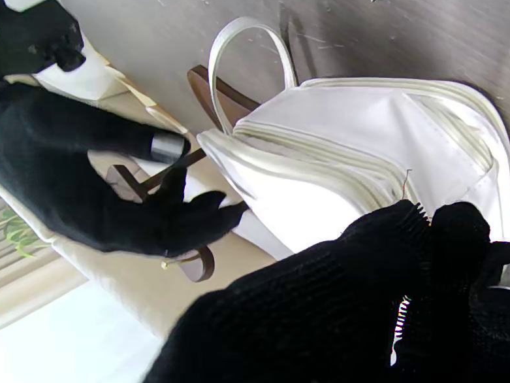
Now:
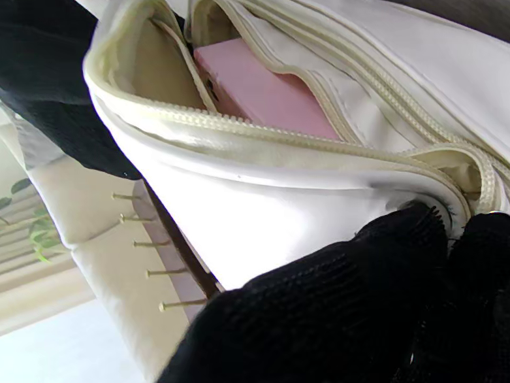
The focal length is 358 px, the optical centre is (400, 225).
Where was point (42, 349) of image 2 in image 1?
[53, 328]
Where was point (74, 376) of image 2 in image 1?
[90, 344]
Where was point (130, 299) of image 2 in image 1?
[122, 276]
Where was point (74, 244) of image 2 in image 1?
[52, 238]
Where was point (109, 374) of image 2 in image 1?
[120, 338]
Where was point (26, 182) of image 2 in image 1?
out of view
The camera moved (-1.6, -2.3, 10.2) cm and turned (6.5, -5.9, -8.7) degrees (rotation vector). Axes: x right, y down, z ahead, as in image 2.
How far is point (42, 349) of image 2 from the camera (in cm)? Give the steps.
Match in image 1: (53, 328)
Lens distortion: too large to triangulate
Depth ≈ 46.3 cm
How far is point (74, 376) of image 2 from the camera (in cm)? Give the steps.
Match in image 1: (90, 344)
Lens distortion: too large to triangulate
Depth ≈ 45.4 cm
